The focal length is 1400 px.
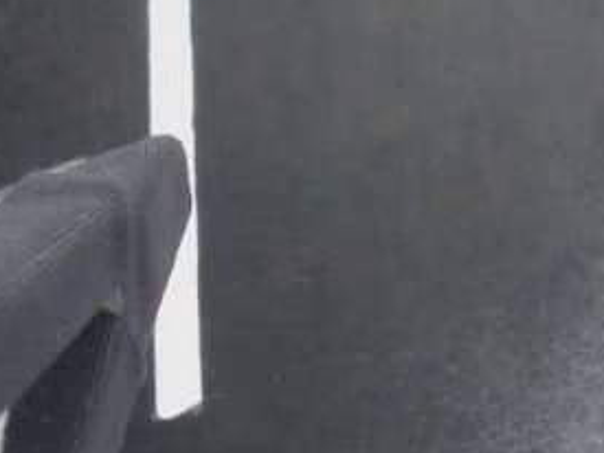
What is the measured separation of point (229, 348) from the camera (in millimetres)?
309

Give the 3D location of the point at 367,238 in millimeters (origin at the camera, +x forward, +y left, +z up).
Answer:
(315, -15, -3)

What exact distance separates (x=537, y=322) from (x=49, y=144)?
0.117m

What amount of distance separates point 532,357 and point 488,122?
0.056 meters

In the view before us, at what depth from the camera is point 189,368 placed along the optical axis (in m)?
0.308

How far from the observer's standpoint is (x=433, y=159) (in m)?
0.321

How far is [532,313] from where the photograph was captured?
30.8 centimetres

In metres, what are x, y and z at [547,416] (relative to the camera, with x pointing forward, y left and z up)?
(0.301, -0.053, -0.041)

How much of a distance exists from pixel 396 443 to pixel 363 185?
58 millimetres

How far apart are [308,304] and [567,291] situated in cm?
5.7

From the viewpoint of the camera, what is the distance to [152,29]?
1.093 ft

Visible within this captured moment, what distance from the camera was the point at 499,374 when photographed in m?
0.304

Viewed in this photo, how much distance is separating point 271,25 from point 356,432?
98mm

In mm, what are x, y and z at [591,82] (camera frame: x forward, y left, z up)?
(325, -68, 34)

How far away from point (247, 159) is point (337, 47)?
3.5 centimetres

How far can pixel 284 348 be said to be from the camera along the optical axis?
1.011 ft

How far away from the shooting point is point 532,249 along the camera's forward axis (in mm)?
313

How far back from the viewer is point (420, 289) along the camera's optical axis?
0.311 m
